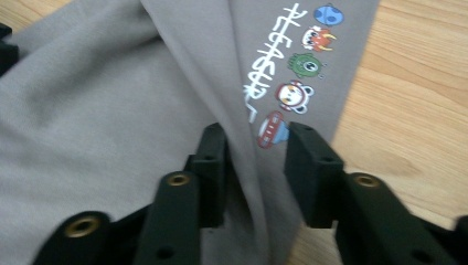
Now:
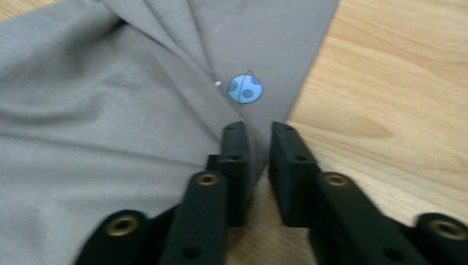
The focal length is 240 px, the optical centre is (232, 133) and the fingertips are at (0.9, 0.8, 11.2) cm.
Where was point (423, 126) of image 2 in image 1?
[453, 162]
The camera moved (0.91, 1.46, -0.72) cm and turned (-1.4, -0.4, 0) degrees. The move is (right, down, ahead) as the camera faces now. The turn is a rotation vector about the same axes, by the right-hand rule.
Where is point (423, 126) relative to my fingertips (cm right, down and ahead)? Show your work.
In image 1: (453, 162)
Lens distortion: small
Corrected for the turn = (453, 162) rotated by (1.4, 0.4, 0) degrees = (456, 156)
Disparity in x = 456 - 423 = 33 px
Pixels from centre = 456 - 232 = 224 px
Depth = (focal length · move right - pixels from centre · move ahead) / disparity = (240 · 0.91 - 224 · (-0.72)) / 33 = (218.4 - (-161.28)) / 33 = 379.68 / 33 = 11.5 cm
Right of the camera = (x - centre x) · depth / focal length = (423 - 232) · 11.5 / 240 = 9.2 cm
Down from the camera = (y - centre y) · depth / focal length = (126 - 133) · 11.5 / 240 = -0.3 cm
Offset = (right, down, depth) - fingertips = (9.2, -0.3, 11.5) - (0.9, 0.8, 11.2) = (8.3, -1.1, 0.3) cm
Between the fingers? no
